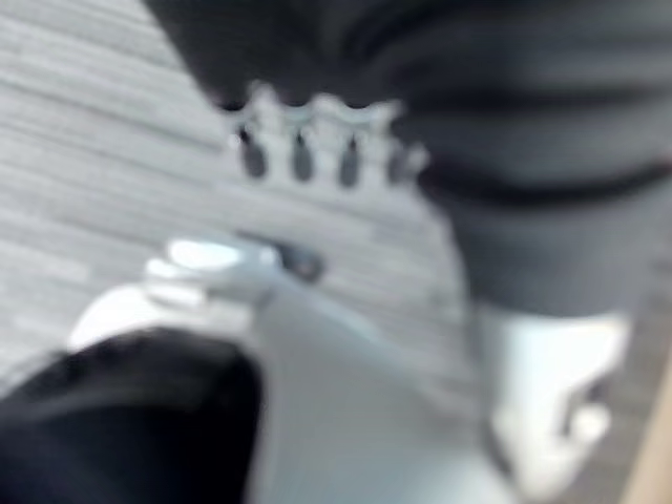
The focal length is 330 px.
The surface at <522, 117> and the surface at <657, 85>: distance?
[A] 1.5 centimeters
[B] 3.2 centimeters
B
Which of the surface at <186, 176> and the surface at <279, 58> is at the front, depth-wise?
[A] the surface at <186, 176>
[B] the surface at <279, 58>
B
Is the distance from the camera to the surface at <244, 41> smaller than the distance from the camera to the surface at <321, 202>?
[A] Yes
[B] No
A
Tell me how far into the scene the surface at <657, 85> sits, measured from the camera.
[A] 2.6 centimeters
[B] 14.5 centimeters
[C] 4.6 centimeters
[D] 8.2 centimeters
D
